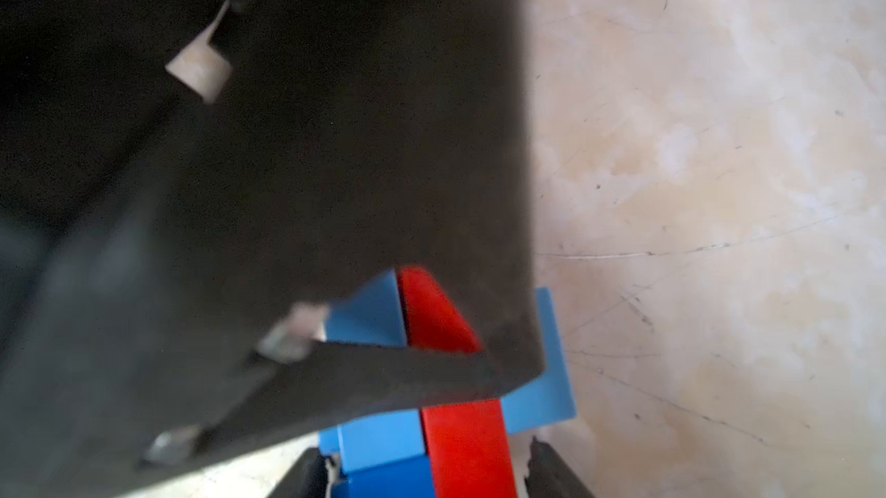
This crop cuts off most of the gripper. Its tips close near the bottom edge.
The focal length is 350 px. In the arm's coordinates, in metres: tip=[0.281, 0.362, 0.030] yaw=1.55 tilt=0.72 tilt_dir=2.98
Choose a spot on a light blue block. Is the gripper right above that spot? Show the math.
Light blue block: at (539, 404)
Going straight down, the gripper lands at: (424, 475)
Error right in the image ~ 0.027 m
Error up in the image ~ 0.018 m
Image right, in the arm's axes = (cos(yaw), sin(yaw)) = (cos(1.55), sin(1.55)) = (0.021, 1.000)
Image up, in the arm's axes = (-sin(yaw), cos(yaw)) = (-1.000, 0.021)
Move = error right * image right + error up * image up = 0.027 * (0.021, 1.000) + 0.018 * (-1.000, 0.021) = (-0.017, 0.027) m
Target = tip + move = (0.281, 0.362) + (-0.017, 0.027) = (0.264, 0.389) m
Distance to move = sqrt((-0.017)**2 + 0.027**2) = 0.032 m
Lined up (within 0.02 m)? 0.032 >= 0.02, so no
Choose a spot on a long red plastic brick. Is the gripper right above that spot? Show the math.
Long red plastic brick: at (463, 428)
Going straight down, the gripper lands at: (424, 475)
Error right in the image ~ 0.008 m
Error up in the image ~ 0.013 m
Image right, in the arm's axes = (cos(yaw), sin(yaw)) = (cos(1.55), sin(1.55)) = (0.021, 1.000)
Image up, in the arm's axes = (-sin(yaw), cos(yaw)) = (-1.000, 0.021)
Move = error right * image right + error up * image up = 0.008 * (0.021, 1.000) + 0.013 * (-1.000, 0.021) = (-0.013, 0.008) m
Target = tip + move = (0.281, 0.362) + (-0.013, 0.008) = (0.268, 0.370) m
Distance to move = sqrt((-0.013)**2 + 0.008**2) = 0.015 m
Lined up (within 0.02 m)? 0.015 < 0.02, so yes
